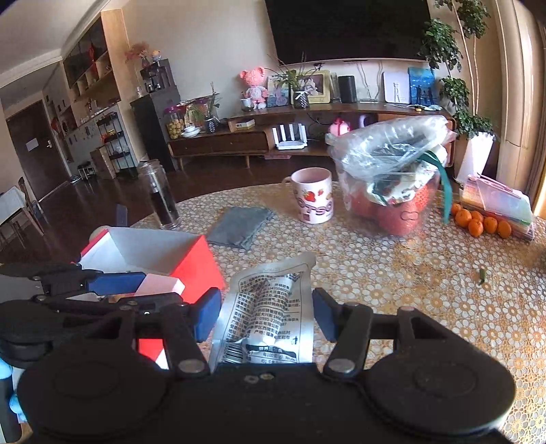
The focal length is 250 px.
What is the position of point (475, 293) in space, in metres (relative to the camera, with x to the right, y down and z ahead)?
(0.322, 0.093, 0.289)

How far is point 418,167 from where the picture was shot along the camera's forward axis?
0.37 m

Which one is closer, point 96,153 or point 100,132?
point 100,132

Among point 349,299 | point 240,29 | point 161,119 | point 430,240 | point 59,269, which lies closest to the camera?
point 59,269

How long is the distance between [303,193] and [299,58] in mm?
1656

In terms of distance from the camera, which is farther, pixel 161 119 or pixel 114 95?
pixel 114 95

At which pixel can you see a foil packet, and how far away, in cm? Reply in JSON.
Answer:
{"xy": [270, 307], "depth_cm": 12.8}

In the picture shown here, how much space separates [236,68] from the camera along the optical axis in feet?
6.20

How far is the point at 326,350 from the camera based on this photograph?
0.951 feet

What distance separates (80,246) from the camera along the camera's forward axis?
69.21 inches

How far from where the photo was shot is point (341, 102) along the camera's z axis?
1679 millimetres

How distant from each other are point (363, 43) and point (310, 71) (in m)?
0.49

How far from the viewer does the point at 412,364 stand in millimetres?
51

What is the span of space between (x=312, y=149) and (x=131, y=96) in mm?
2276

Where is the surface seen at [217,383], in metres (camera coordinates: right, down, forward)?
(-0.011, 0.034, 0.050)

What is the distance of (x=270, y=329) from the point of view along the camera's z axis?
0.12 m

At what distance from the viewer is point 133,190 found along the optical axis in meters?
2.46

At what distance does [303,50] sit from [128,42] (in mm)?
2265
